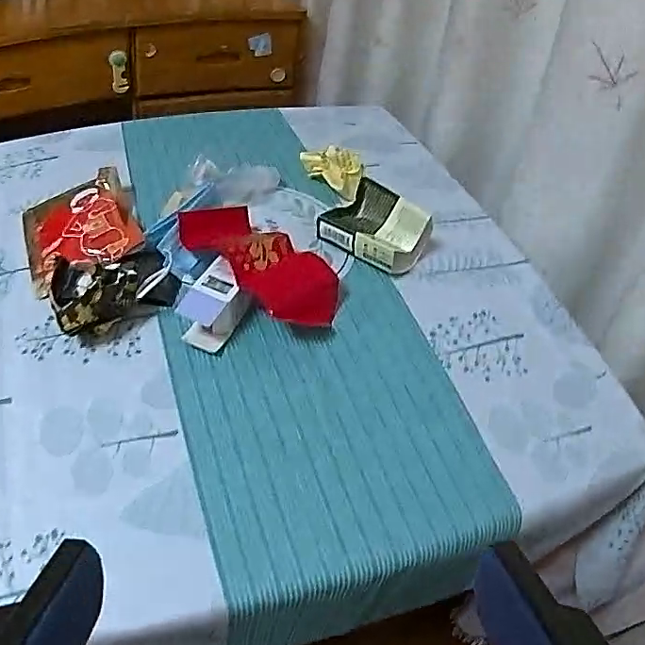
Is the breadth of the green-and-cream carton at 374,227 smaller than 50 mm?
A. No
B. Yes
A. No
how far the table at 58,439 from the yellow scrap at 332,164
A. 866 mm
B. 430 mm
B. 430 mm
Which has the larger depth value, the table at 58,439 or the red packet at 275,274?
A. the table
B. the red packet
B. the red packet
Is the orange wrapper at 82,227 farther from the camera than the yellow scrap at 332,164, or is it the other way around?
A. the yellow scrap
B. the orange wrapper
A. the yellow scrap
Given the green-and-cream carton at 374,227 and the small white box at 214,307, return the one farther from the camera.
A. the small white box
B. the green-and-cream carton
B. the green-and-cream carton
